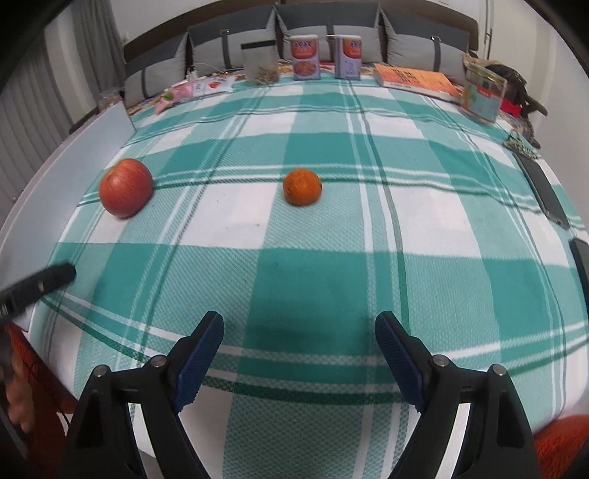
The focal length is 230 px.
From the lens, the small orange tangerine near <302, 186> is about 170 mm away.
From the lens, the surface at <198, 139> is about 284 mm away.
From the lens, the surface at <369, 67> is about 830 mm away.
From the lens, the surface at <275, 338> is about 128 mm away.
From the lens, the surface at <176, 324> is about 136 mm away.
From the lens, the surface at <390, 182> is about 194 mm away.
